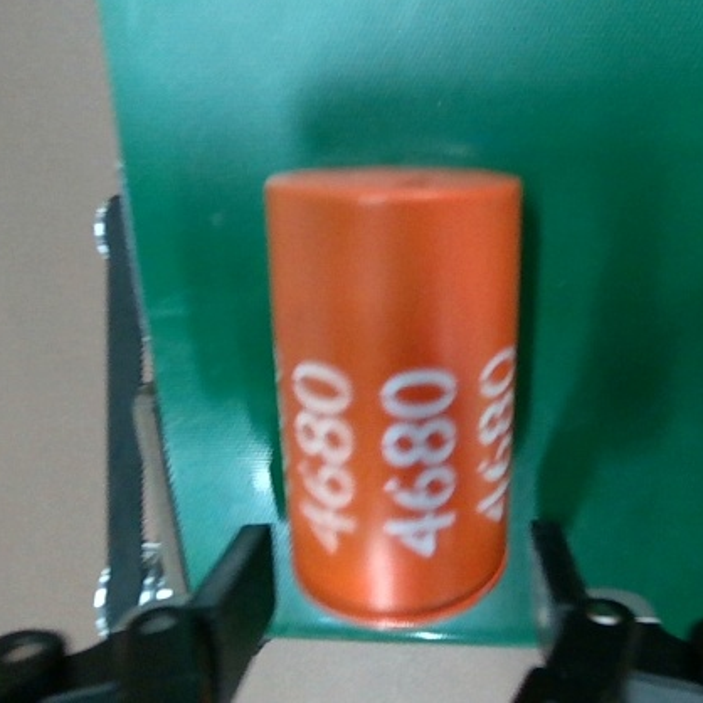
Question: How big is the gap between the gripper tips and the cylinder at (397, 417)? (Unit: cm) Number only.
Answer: 6.6

